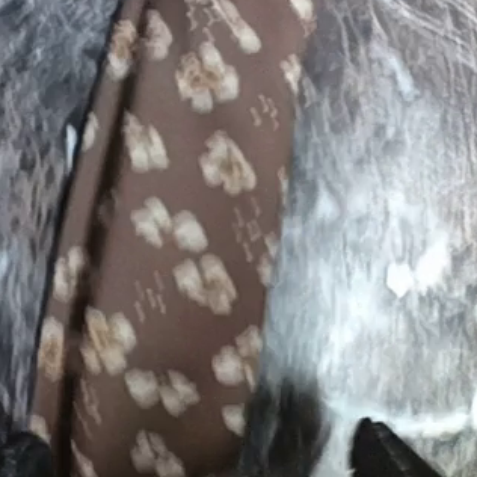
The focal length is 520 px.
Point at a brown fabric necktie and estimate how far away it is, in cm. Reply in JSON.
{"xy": [169, 225], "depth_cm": 9.6}
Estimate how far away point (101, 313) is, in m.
0.093
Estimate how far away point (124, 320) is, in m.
0.093
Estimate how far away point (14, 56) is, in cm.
10.3
